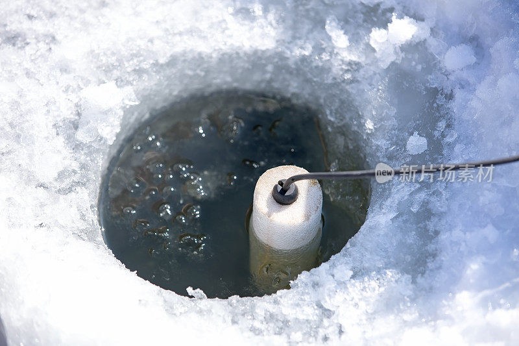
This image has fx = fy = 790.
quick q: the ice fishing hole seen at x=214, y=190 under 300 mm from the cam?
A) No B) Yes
A
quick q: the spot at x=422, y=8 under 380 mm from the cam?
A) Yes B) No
B
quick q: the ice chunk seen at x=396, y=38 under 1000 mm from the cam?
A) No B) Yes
B
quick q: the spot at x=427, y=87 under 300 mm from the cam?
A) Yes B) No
B
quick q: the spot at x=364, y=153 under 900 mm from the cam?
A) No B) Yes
B
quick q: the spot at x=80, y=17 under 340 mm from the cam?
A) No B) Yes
A
